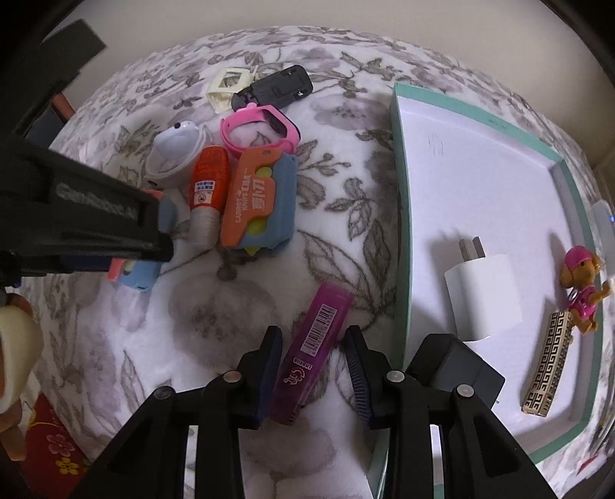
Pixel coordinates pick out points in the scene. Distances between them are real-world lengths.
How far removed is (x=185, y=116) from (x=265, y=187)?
6.40 inches

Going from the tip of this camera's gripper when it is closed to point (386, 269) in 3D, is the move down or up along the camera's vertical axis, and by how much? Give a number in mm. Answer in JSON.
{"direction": "up", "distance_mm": 37}

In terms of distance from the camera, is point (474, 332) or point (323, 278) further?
point (323, 278)

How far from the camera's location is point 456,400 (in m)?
0.060

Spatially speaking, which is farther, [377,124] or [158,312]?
[377,124]

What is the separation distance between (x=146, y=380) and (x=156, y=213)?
0.114 metres

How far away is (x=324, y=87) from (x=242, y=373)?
0.238m

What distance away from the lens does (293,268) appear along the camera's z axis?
13.2 cm

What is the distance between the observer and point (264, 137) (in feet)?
0.528

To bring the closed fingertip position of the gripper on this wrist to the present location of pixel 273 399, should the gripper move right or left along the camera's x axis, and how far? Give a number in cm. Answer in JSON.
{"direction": "left", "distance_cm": 2.0}

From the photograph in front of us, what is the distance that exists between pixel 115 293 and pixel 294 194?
0.150 m

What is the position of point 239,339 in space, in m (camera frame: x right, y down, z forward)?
(-0.040, 0.038, 0.122)

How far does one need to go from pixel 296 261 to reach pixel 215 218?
55 mm

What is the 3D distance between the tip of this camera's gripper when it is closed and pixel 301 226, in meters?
0.063

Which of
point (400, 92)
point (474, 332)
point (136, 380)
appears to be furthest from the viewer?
point (400, 92)

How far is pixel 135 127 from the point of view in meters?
0.185

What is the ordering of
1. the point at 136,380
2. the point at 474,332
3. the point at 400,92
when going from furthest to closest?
the point at 400,92, the point at 136,380, the point at 474,332

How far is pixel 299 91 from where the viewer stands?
0.162 m

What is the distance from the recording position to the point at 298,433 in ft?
0.350

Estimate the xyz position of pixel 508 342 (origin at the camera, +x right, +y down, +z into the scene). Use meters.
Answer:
(0.130, 0.048, 0.110)

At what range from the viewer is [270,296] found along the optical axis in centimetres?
12.8

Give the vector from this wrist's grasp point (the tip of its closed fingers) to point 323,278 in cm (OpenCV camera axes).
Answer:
(0.5, -3.2, 0.1)

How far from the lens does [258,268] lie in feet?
0.435

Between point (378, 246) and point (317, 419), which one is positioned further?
point (378, 246)

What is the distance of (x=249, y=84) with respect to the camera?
159 millimetres

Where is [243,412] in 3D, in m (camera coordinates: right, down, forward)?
(-0.021, 0.044, 0.061)

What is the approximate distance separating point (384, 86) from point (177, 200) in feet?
0.727
